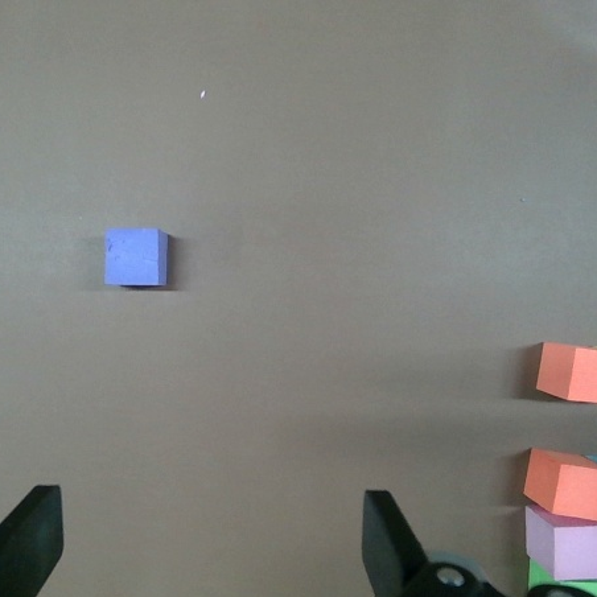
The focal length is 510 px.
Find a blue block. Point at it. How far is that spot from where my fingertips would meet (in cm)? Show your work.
Where the fingertips would meet: at (213, 516), depth ≈ 16.4 cm
Blue block: at (138, 251), depth ≈ 55.8 cm
Forward = object depth − fingertip depth = 55.8 − 16.4 = 39.4 cm
Right of the fingertips ≈ -10.7 cm
Down from the fingertips ≈ -14.0 cm
Straight-line distance = √(forward² + right² + down²) = √(39.4² + (-10.7)² + (-14.0)²) = 43.2 cm
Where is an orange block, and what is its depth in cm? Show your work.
Position in the image: (565, 482)
Opposite edges: (564, 514), (574, 454)
Size in pixels = √((574 − 564)² + (514 − 454)²) = 61 px
Physical size ≈ 7.1 cm
Depth = focal length × physical size / size in pixels = 510 × 7.1 / 61 = 59.4 cm
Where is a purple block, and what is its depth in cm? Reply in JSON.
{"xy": [568, 544], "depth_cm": 57.9}
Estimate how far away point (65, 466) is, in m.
0.633
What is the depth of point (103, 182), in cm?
61.3
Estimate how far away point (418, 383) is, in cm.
62.6
